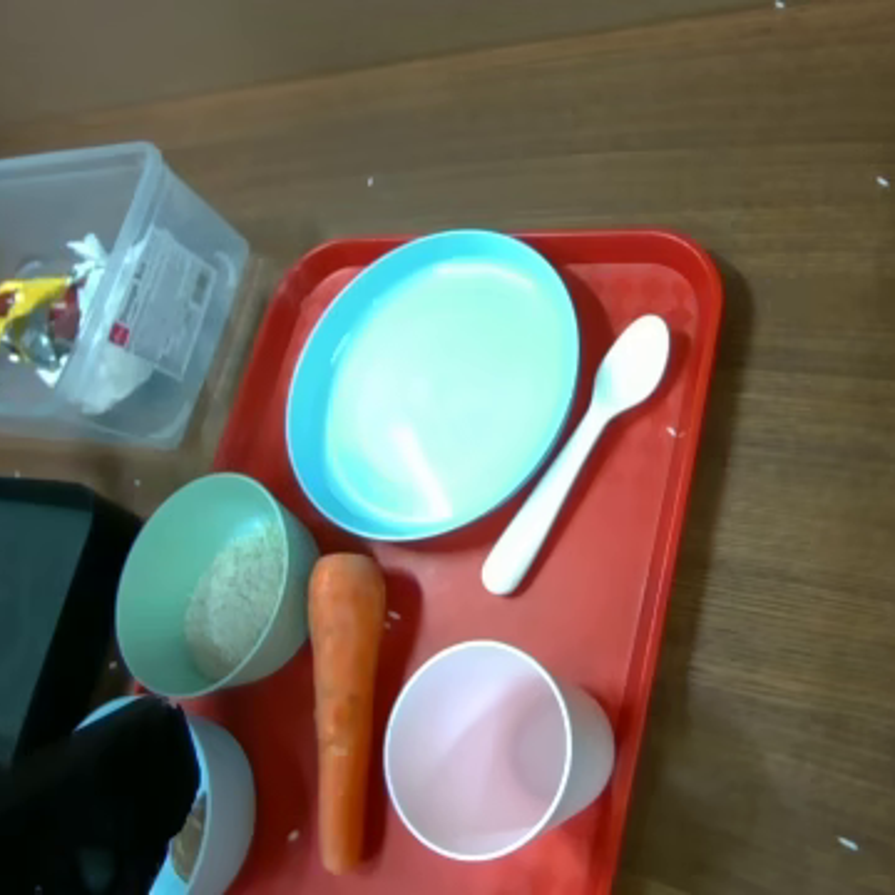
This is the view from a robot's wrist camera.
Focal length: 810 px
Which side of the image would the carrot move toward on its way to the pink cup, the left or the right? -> right
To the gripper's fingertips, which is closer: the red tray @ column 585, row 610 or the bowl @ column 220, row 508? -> the red tray
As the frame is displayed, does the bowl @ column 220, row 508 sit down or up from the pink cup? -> up
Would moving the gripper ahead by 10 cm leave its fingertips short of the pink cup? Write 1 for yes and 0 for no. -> 1
